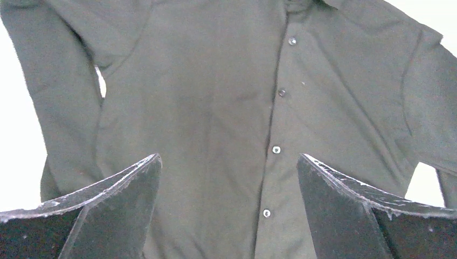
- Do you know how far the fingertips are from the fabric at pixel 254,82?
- 0.251 m
